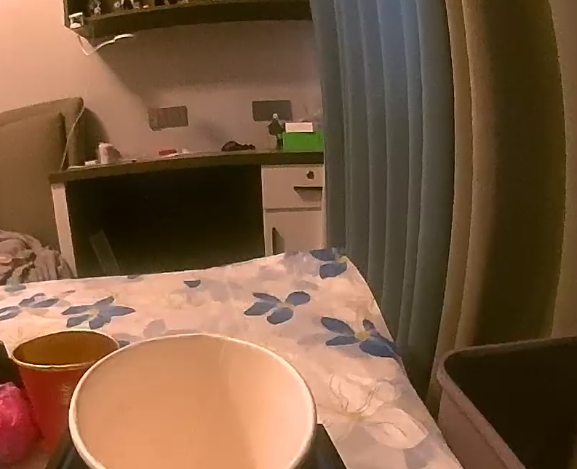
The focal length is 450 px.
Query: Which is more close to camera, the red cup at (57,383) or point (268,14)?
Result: Closer: the red cup at (57,383)
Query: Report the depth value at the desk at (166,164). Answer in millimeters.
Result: Roughly 1439 millimeters from the viewpoint.
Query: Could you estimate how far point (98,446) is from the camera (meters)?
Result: 0.106 meters or so.
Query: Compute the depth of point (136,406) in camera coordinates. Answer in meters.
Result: Approximately 0.125 meters.
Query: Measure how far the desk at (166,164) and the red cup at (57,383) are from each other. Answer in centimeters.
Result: 127.2 centimeters
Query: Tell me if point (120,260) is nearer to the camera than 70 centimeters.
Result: no
